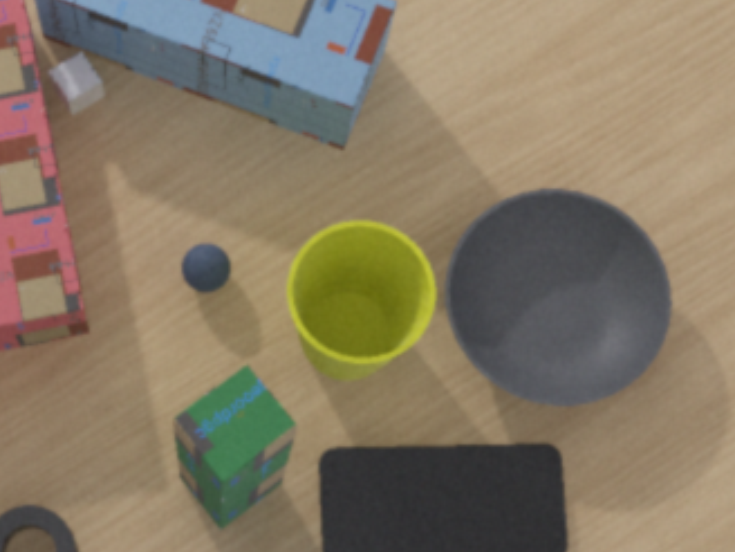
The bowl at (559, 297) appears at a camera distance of 39.3 inches.
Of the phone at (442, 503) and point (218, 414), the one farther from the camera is the phone at (442, 503).
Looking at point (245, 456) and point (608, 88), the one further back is point (608, 88).
